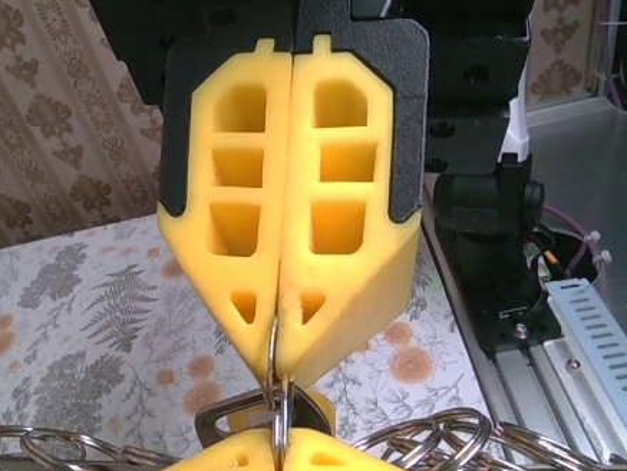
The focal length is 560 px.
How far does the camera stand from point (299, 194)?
0.10 meters

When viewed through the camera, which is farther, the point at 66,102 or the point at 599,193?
the point at 66,102

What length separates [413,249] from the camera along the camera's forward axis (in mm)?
107

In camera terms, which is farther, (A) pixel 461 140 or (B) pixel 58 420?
(B) pixel 58 420

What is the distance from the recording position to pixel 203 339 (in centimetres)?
59.7

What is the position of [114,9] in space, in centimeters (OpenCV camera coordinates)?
(-4.6, -5.2, 12.7)

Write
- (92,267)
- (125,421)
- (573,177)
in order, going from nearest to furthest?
(125,421) < (573,177) < (92,267)

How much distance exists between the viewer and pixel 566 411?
18.12 inches

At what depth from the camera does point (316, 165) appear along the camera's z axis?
0.10 meters

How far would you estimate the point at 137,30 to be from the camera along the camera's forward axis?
13.2 centimetres

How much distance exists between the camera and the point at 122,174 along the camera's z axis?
0.84 metres

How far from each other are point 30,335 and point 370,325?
0.66 meters

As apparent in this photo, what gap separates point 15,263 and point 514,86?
81.6cm

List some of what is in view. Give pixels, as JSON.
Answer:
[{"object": "thin grey oval metal keyring", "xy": [274, 384]}]

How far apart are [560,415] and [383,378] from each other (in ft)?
0.48

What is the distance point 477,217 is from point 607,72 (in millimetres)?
421

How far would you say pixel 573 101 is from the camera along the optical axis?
79.9 centimetres

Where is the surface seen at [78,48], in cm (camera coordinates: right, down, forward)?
(-31.1, -24.8, 72.1)
